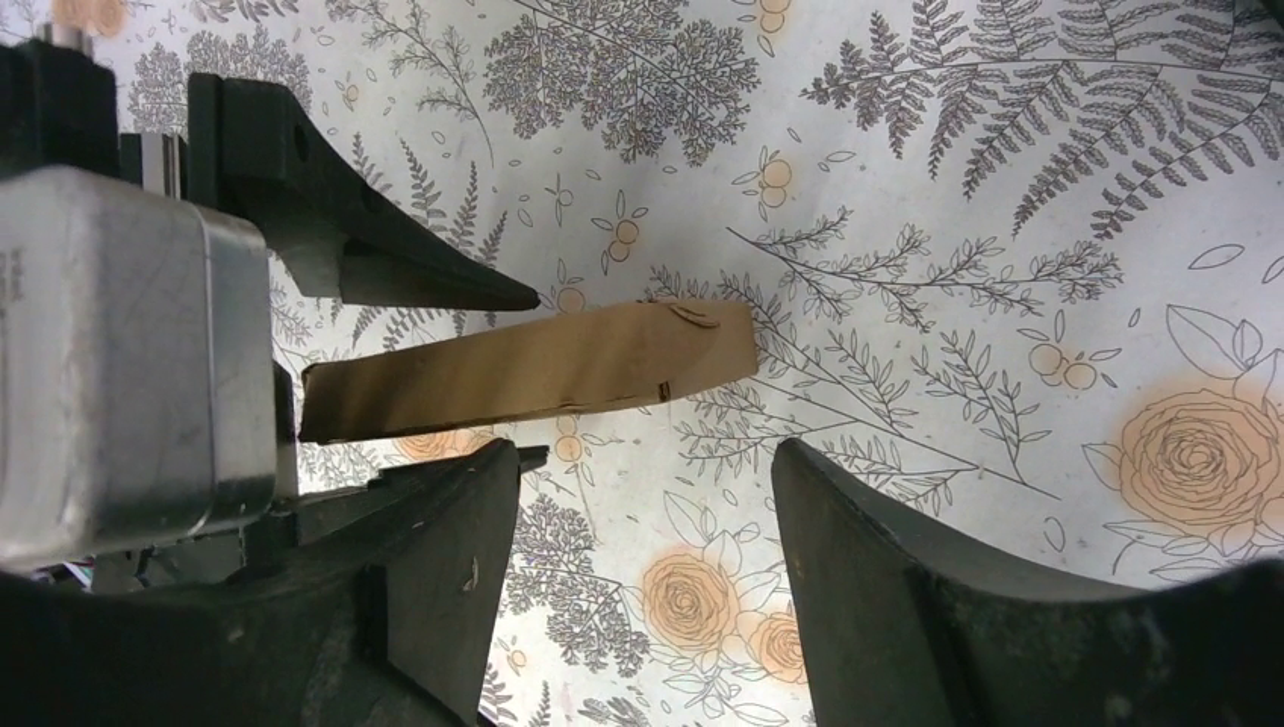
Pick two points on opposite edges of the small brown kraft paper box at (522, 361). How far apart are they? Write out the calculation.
Actual size ≈ 2.6 cm
Endpoints: (517, 326), (532, 419)
Size in pixels = √((532 − 517)² + (419 − 326)²) = 94 px
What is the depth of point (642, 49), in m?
0.247
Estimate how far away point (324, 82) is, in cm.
31.6
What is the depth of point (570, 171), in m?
0.264
